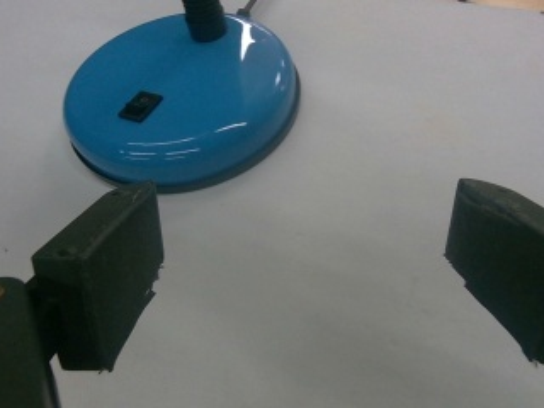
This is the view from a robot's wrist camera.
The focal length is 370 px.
**Question:** How far would I have to move to get from the point at 284,101 to the point at 361,51 in a straight line? Give it in cm. Leave out the unit.
**Answer:** 8.6

**Question:** What distance separates the point at 361,51 from the camera? Give it in cm. Leave out the unit.
**Answer:** 25.0

**Question:** What distance is the point at 28,216 from the camera at? Give it in cm. Leave out the unit.
**Answer:** 19.5

**Question:** Give the 3D distance separating the point at 493,50 and the point at 89,330. Give it in cm. Leave out the unit.
**Answer:** 27.7

**Question:** How far is the point at 28,216 away from the point at 60,294? Give it in cm. Leave out the unit.
**Answer:** 15.6

